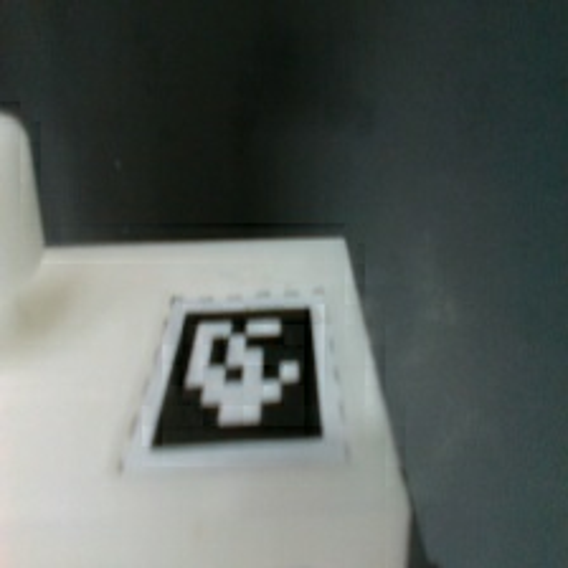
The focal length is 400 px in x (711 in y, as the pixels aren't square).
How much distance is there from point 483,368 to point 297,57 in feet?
0.285

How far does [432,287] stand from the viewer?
0.132m

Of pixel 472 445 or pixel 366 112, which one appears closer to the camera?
pixel 366 112

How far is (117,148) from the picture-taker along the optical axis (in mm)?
122

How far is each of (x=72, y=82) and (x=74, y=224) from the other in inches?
1.01

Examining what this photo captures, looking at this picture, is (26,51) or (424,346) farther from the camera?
(424,346)

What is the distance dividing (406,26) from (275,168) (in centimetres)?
4.4

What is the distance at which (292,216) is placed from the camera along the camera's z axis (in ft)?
0.415

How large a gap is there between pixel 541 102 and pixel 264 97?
80 mm

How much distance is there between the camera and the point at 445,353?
5.41 inches

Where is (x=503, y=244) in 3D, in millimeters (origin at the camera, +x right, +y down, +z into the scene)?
(68, -6, 127)

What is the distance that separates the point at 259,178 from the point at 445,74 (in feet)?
0.185

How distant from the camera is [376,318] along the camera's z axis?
0.135 m

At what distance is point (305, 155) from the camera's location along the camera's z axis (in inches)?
4.78

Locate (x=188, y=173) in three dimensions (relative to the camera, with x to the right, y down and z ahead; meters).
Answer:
(-0.031, -0.018, 0.124)

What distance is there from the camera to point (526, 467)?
0.149 m

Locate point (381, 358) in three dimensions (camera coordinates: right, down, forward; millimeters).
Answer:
(32, 15, 138)

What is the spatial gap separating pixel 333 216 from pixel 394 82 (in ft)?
0.093

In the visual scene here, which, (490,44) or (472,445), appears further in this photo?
(472,445)

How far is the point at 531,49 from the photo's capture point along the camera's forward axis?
0.370 feet

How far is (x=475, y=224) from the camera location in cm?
12.6
